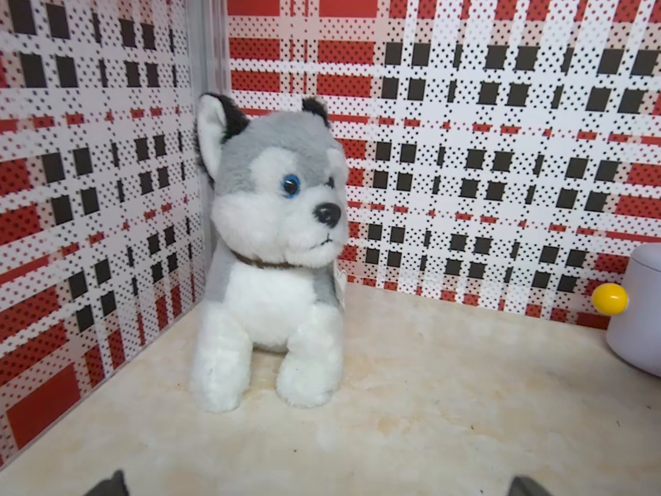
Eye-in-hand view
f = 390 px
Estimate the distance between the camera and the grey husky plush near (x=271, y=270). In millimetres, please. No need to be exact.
292
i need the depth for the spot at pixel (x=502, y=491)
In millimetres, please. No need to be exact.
271
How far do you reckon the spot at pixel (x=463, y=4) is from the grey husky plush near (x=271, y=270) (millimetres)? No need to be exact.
347
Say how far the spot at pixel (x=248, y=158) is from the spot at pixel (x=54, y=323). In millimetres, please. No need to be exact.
240
